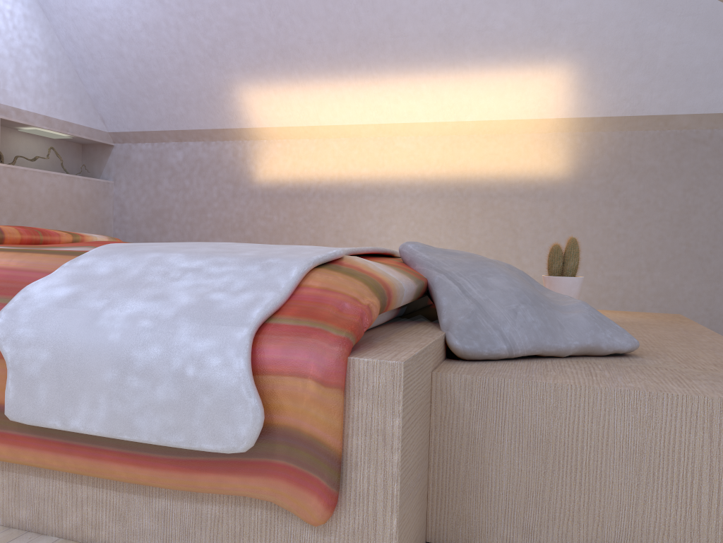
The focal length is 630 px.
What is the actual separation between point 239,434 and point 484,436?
0.43m

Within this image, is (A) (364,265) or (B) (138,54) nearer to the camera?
(A) (364,265)

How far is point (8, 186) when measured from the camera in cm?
384

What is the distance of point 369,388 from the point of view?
35.7 inches

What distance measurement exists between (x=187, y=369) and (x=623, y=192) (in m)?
3.33

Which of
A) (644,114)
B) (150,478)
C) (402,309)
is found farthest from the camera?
(644,114)

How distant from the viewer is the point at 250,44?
3845 millimetres

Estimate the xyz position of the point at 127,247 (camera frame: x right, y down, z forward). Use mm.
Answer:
(-459, -48, 1227)

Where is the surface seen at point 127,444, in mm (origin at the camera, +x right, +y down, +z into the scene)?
(-369, 272, 987)

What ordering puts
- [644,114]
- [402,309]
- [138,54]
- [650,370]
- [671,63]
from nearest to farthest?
[650,370] → [402,309] → [671,63] → [644,114] → [138,54]

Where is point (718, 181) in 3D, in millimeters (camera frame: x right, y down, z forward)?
(2002, -505, 3512)

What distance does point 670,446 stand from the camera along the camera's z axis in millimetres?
985

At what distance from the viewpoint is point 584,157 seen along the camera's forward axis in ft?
12.2

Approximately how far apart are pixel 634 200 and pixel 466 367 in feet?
9.59

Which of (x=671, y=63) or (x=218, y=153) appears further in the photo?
(x=218, y=153)

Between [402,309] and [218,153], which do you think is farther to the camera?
[218,153]

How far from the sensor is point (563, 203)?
3.77m

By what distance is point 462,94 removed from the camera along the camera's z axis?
12.3 ft

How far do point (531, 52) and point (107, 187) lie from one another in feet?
10.3

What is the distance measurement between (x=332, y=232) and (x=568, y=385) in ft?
10.7

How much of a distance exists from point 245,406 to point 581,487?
0.57 meters

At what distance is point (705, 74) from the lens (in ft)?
10.9

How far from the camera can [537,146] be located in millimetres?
3801
